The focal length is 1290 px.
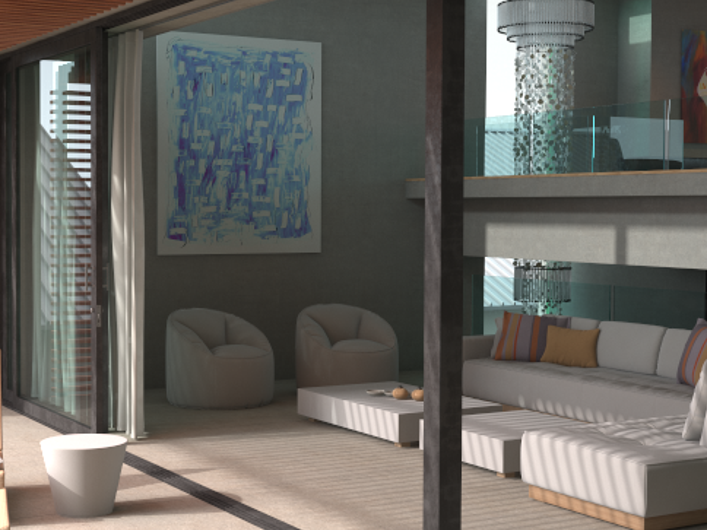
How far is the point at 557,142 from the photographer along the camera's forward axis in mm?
11481

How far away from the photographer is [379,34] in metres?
12.9

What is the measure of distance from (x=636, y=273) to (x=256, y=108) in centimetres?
420

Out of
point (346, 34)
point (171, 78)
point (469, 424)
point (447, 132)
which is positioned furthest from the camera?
point (346, 34)

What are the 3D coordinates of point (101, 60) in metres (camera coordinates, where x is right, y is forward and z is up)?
(-1.74, 8.83, 1.41)

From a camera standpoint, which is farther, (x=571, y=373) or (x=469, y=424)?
(x=571, y=373)

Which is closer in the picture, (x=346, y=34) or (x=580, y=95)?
(x=346, y=34)

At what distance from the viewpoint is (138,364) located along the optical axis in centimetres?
925

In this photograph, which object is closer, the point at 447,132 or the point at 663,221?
the point at 447,132

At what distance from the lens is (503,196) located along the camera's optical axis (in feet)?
38.8

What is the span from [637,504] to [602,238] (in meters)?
4.78

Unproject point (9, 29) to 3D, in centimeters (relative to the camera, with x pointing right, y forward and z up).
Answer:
(-213, 792, 146)

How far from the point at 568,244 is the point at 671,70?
378 cm

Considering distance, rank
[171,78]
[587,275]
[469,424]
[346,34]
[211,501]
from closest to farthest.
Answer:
[211,501] < [469,424] < [171,78] < [346,34] < [587,275]

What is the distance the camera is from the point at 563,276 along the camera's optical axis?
13.5 metres

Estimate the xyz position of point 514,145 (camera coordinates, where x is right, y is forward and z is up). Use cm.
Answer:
(149, 1199, 111)

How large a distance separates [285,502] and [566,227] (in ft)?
16.7

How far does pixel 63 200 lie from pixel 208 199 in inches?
104

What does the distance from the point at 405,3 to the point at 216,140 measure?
8.43ft

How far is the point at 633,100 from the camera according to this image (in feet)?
47.3

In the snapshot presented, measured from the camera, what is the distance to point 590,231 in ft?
37.0

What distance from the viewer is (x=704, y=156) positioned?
10.0 m

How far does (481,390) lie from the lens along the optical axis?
10.6m
